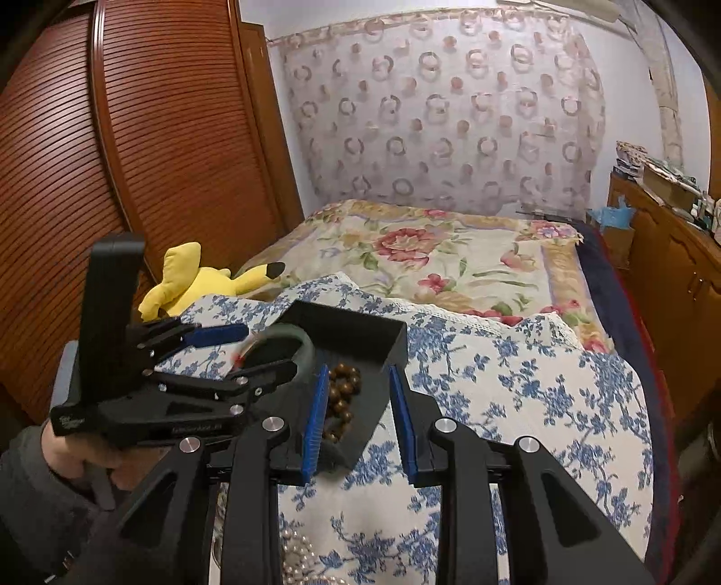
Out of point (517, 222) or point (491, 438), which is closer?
point (491, 438)

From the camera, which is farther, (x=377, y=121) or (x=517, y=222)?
(x=377, y=121)

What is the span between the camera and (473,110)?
1.384 meters

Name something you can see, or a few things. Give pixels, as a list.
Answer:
- bangle [298,346]
- pearl strand [298,558]
- slatted wardrobe [134,157]

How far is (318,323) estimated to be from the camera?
0.977 feet

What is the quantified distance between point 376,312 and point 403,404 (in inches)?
25.29

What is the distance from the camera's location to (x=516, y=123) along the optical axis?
1.316 m

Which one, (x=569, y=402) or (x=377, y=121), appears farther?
(x=377, y=121)

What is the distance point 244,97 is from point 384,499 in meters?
1.423

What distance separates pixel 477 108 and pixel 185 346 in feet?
6.521

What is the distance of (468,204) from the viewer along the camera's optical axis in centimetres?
182.5

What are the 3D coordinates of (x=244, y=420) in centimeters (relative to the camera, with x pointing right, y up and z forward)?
(-5.8, -5.9, 12.3)

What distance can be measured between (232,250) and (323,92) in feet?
4.908

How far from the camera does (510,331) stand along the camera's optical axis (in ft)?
1.770

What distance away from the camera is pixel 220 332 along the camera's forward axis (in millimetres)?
218

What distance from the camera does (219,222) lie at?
3.264ft

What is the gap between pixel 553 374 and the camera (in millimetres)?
226

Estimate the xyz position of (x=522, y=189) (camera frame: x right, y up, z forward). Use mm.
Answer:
(1138, 798, 1580)
